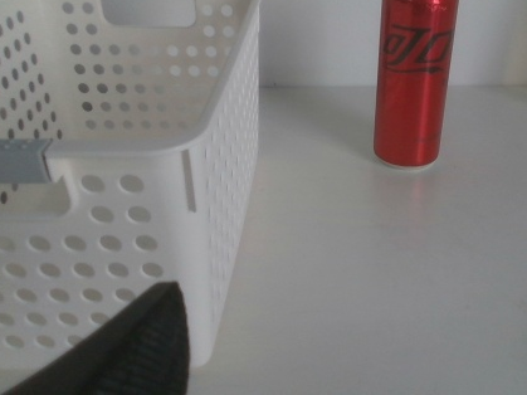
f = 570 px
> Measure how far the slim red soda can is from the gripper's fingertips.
about 31.7 cm
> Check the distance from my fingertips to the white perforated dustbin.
about 14.6 cm
